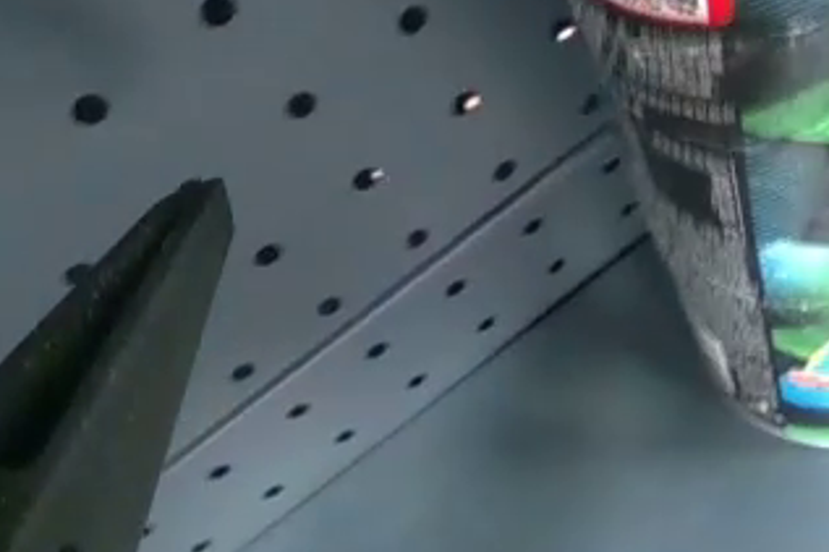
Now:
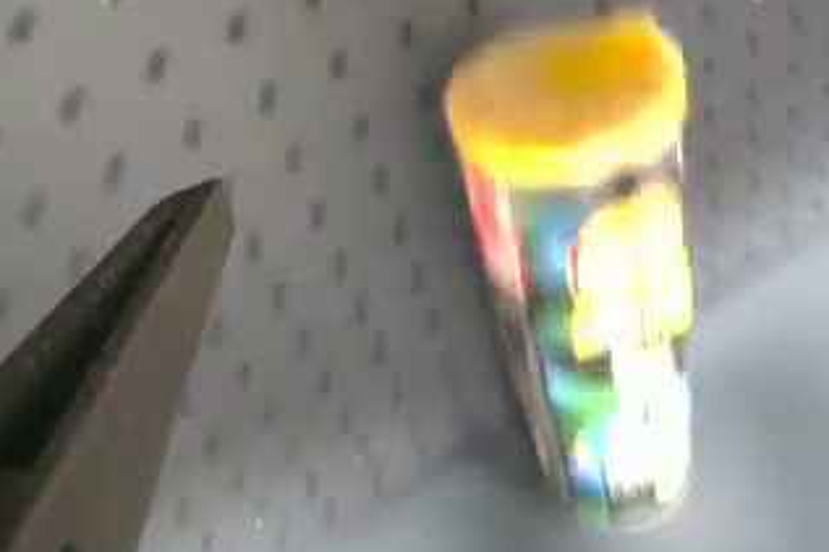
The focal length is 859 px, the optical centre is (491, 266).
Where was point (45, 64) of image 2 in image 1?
out of view
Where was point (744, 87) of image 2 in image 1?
out of view
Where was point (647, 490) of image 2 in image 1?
out of view
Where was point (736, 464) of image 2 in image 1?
out of view
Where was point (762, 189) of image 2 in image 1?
out of view
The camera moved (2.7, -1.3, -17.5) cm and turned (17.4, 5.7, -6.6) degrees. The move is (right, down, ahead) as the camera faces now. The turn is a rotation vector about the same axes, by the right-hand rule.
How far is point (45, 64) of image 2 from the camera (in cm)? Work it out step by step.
In image 1: out of view, so can't triangulate
Estimated depth ≈ 23.2 cm
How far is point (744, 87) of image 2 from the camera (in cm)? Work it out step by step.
In image 1: out of view, so can't triangulate
Estimated depth ≈ 38.3 cm
